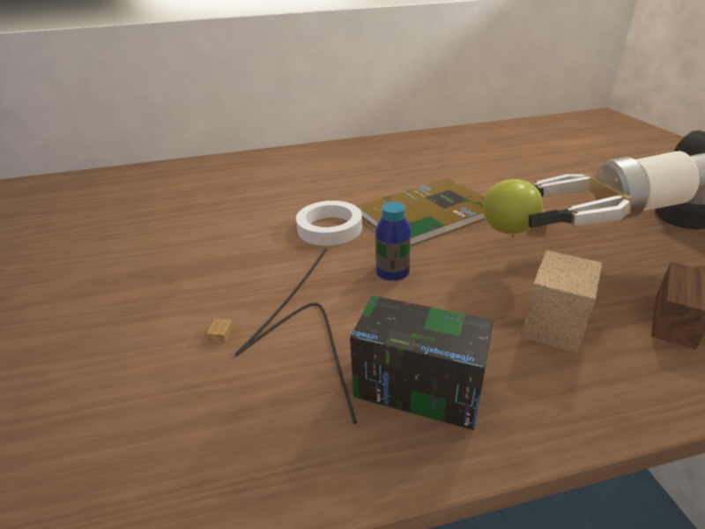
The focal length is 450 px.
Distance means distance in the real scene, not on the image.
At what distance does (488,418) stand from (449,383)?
7.0 centimetres

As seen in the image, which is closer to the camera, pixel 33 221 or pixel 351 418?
pixel 351 418

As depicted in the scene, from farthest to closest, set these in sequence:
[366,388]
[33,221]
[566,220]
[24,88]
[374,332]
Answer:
[24,88] > [33,221] > [566,220] > [366,388] > [374,332]

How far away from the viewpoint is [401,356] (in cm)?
39.9

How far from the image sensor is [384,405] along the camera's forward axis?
445 mm

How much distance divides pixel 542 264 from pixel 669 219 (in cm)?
35.7

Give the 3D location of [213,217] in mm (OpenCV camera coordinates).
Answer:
(-244, -83, 791)

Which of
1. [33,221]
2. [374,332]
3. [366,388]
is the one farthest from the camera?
[33,221]

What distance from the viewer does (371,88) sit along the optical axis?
1051mm

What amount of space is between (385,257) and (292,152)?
1.774ft

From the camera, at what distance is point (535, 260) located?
2.109 feet

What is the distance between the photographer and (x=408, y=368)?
15.94 inches

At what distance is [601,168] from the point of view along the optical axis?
0.585 metres

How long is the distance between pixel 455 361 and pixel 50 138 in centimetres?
99.0

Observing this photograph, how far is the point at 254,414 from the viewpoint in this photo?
44.4cm

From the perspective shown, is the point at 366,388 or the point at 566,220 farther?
the point at 566,220

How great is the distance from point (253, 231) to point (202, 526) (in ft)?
1.539

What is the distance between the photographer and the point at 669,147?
97.0 centimetres

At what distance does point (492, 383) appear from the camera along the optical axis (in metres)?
0.464

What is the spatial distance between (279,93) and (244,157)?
164 mm

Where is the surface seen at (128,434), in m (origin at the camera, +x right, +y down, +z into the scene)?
(-0.215, 0.163, 0.432)

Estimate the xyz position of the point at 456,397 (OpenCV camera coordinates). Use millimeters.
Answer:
(93, 119, 403)

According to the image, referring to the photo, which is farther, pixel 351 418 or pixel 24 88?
pixel 24 88
